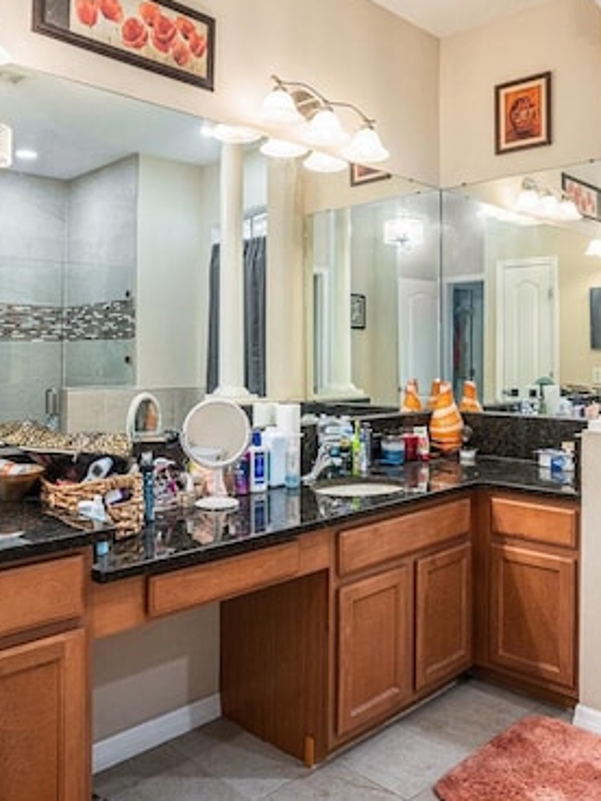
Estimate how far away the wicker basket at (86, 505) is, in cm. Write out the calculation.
Edges: (41, 502), (143, 492)
Actual size ≈ 27.6 cm
Size in pixels = √((143 − 41)² + (502 − 492)²) = 102 px
Focal length ≈ 700 px
Depth = focal length × actual size ÷ size in pixels = 700 × 27.6 ÷ 102 = 189.4 cm
